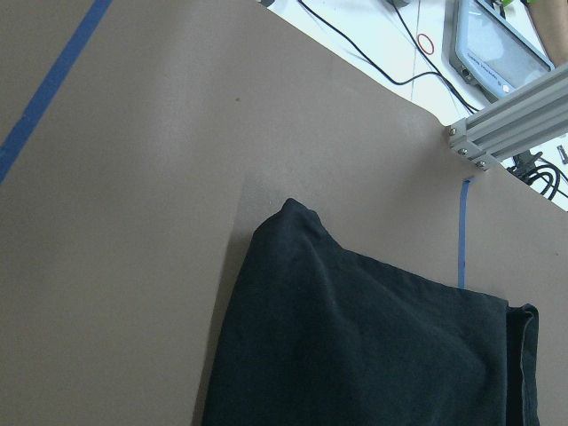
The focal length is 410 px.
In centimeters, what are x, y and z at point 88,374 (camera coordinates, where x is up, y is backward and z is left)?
(-9.0, -23.3, 11.1)

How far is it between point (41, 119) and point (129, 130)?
0.175 ft

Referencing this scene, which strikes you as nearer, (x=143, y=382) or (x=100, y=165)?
(x=143, y=382)

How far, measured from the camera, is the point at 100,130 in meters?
0.278

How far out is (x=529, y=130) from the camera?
426mm

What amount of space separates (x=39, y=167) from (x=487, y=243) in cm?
43.9

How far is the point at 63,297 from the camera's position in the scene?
0.782ft

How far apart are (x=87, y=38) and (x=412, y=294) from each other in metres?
0.333

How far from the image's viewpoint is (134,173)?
28.1 centimetres

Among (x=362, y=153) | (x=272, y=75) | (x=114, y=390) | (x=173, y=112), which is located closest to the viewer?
(x=114, y=390)

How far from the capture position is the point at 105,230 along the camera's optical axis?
0.261 metres

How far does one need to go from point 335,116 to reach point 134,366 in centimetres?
27.9

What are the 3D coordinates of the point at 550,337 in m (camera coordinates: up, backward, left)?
(-0.142, -0.476, -0.308)

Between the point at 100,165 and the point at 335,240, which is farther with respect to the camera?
the point at 335,240

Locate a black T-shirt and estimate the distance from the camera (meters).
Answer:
[355, 345], 0.306 meters

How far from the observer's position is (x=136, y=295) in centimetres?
25.9

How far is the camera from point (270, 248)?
0.293 metres

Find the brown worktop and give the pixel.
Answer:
(124, 231)

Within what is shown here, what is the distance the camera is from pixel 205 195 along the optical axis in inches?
11.98
